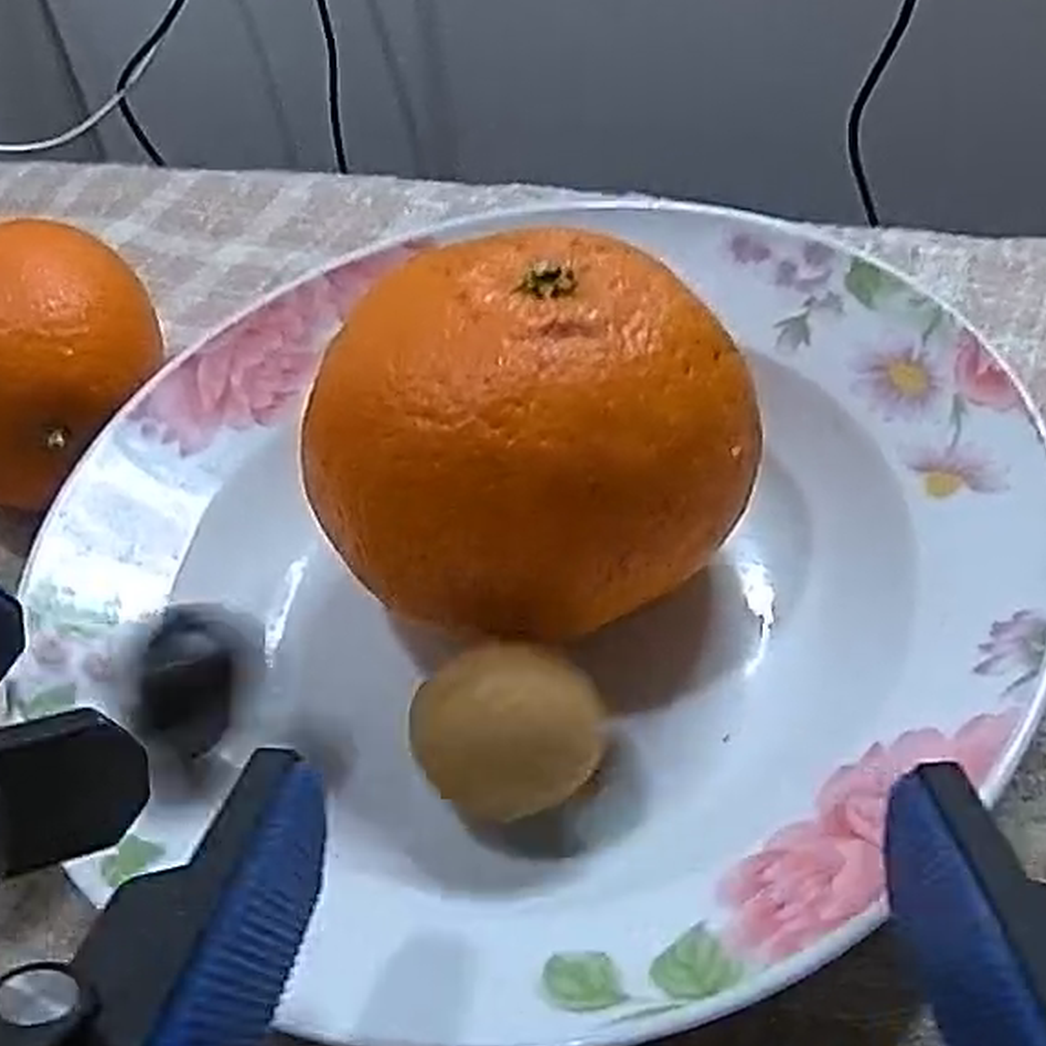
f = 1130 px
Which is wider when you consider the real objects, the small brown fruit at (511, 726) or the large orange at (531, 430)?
large orange
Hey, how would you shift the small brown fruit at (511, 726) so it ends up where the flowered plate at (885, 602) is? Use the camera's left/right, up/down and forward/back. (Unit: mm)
right: 59; up: 15; forward: 22
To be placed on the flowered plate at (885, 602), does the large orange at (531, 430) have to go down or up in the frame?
down
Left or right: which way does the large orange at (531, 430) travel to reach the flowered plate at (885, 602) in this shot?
right
